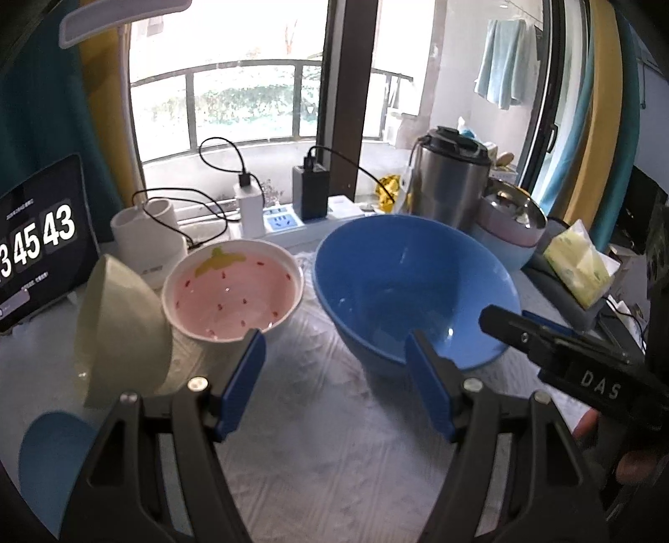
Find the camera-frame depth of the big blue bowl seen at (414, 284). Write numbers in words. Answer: ten inches
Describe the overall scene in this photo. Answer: A table covered with a pale cloth stands by a window, with bowls, a metal kettle, chargers with black cables and a tissue pack on it. Teal and yellow curtains hang at the sides, and a railing with greenery is visible outside. Parts of a black gripper fill the foreground.
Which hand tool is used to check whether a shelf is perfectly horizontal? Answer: A spirit level
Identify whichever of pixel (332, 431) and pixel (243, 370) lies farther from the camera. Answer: pixel (332, 431)
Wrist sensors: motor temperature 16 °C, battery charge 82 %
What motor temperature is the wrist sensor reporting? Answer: The motor temperature is 16 °C.
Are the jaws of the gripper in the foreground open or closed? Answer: Open
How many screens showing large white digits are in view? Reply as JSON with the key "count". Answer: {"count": 1}
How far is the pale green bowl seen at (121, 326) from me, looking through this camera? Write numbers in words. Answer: four inches
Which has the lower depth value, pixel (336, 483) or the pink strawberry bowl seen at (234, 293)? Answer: pixel (336, 483)
